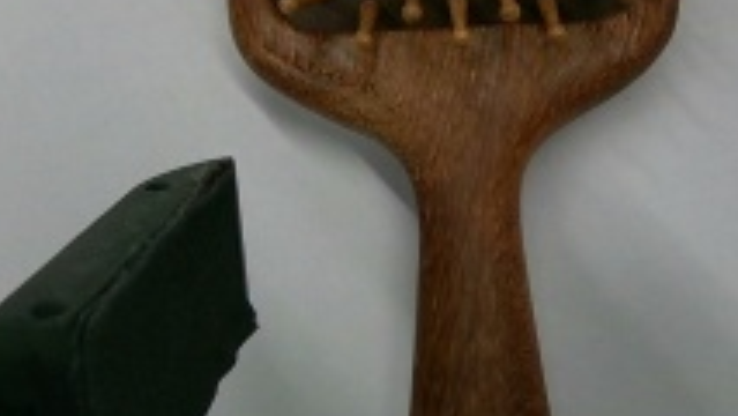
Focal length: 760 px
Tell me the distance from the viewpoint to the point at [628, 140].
I'd estimate 14 centimeters.
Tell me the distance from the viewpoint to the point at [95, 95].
I'd estimate 15 centimeters.
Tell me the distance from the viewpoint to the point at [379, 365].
I'd estimate 13 centimeters.
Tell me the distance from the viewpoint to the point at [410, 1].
I'd estimate 12 centimeters.
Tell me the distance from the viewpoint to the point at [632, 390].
I'd estimate 13 centimeters.
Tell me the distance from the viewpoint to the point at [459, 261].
I'd estimate 12 centimeters.
